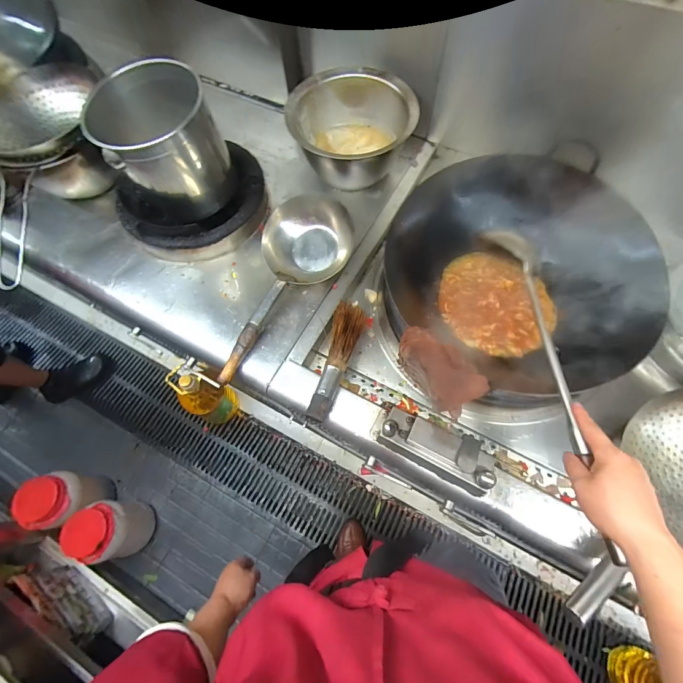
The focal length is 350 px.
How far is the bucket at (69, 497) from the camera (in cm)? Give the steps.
Edges: (16, 523), (107, 477)
Physical size across the view ≈ 34.2 cm
Apparent size = √((107 - 16)² + (523 - 477)²) = 102 px
Depth = focal length × physical size / apparent size = 350 × 34.2 / 102 = 117.4 cm
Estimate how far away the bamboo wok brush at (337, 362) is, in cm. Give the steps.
Edges: (357, 305), (307, 417)
Physical size across the view ≈ 24.4 cm
Apparent size = √((357 - 307)² + (417 - 305)²) = 123 px
Depth = focal length × physical size / apparent size = 350 × 24.4 / 123 = 69.4 cm
